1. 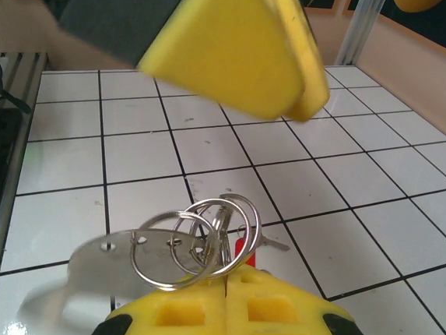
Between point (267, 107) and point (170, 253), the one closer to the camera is point (267, 107).
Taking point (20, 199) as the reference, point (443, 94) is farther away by 27 centimetres.
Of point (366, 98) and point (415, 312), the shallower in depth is point (415, 312).
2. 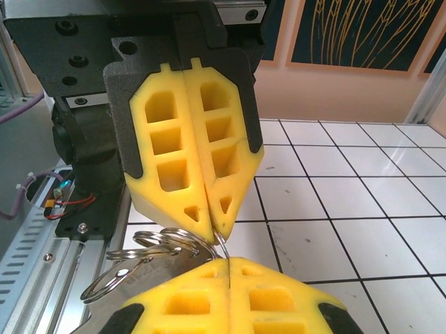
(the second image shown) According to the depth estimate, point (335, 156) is 56 centimetres from the camera.
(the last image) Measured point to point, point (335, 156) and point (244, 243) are 30 centimetres apart.
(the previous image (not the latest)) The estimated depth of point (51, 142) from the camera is 42 centimetres.
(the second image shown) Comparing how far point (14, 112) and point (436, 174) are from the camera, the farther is point (436, 174).
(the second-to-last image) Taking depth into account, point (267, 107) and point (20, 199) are 36 centimetres apart.
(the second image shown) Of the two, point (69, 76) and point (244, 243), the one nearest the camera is point (69, 76).
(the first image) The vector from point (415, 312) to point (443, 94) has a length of 48 centimetres.
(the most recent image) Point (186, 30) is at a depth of 10 centimetres.
